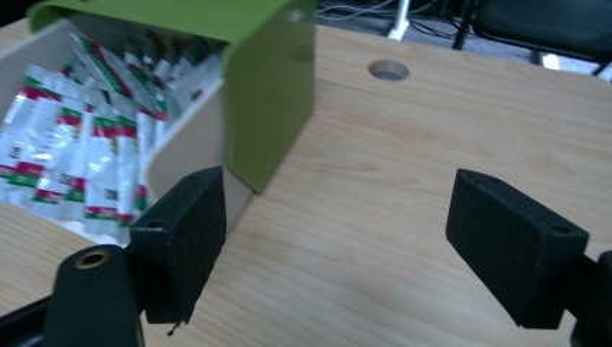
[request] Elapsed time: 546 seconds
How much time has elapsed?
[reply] The elapsed time is 546 seconds.
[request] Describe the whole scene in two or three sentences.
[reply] A box with a green cover sits on a light wooden table, filled with slim white packets that have red and green markings. Two dark gripper fingers reach in from the lower part of the view. Behind the table, some cables and part of a dark chair can be seen.
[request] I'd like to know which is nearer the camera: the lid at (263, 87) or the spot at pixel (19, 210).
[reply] The lid at (263, 87)
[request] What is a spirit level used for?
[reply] Checking whether a surface is level
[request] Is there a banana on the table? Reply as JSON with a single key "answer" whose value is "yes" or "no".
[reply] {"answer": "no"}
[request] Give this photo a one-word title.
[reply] Sachets
